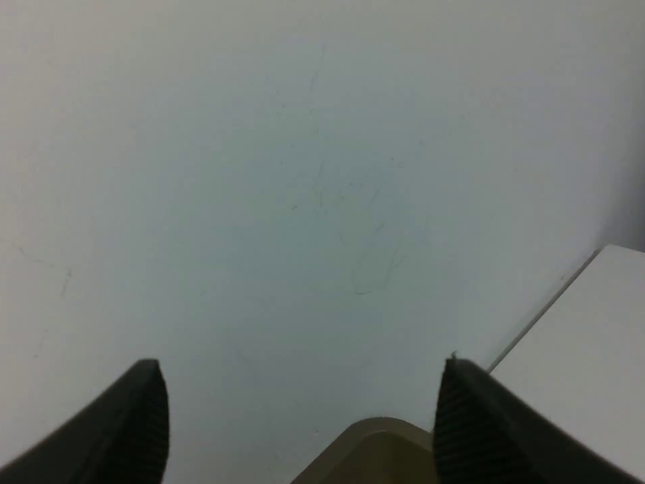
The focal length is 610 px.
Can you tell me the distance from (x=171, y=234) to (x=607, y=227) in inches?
25.75

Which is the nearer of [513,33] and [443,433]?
[443,433]

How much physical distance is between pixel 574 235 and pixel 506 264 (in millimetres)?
164

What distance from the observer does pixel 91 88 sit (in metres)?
0.219

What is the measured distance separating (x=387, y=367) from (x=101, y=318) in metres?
0.251

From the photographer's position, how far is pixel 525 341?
2.139ft

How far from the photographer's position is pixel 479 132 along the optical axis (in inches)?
17.73

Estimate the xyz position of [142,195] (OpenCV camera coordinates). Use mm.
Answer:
(-75, -19, 247)

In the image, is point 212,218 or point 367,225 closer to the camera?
point 212,218

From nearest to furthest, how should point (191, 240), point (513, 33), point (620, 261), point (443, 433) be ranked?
point (443, 433)
point (191, 240)
point (513, 33)
point (620, 261)

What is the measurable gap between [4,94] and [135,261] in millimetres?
85

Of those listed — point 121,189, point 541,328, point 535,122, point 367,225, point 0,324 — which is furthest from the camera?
point 541,328

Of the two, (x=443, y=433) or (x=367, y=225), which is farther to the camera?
(x=367, y=225)

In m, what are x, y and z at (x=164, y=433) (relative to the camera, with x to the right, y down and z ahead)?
(-0.030, 0.036, 0.113)

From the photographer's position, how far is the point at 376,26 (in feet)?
1.080

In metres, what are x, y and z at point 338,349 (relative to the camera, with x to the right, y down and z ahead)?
(0.011, 0.070, 0.393)

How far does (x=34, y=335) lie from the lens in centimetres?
22.9

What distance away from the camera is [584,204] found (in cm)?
68.1

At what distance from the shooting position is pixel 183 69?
246 millimetres

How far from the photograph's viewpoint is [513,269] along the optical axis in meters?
0.581

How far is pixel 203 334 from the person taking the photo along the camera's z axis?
296mm

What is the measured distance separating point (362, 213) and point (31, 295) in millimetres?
200

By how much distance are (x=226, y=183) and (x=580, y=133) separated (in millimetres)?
446
